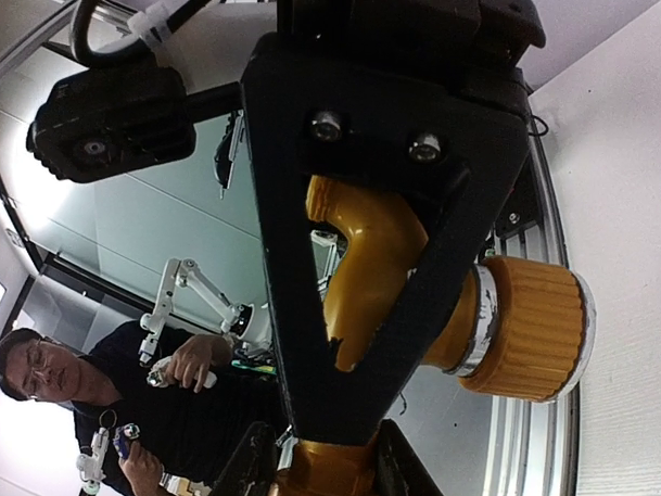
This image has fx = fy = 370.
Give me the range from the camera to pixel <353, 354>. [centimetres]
7.8 centimetres
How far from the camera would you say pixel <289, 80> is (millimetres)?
69 millimetres
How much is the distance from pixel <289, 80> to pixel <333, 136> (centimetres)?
1.4 centimetres
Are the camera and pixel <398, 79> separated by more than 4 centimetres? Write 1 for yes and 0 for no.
1
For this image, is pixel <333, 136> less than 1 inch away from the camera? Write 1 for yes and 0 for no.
0
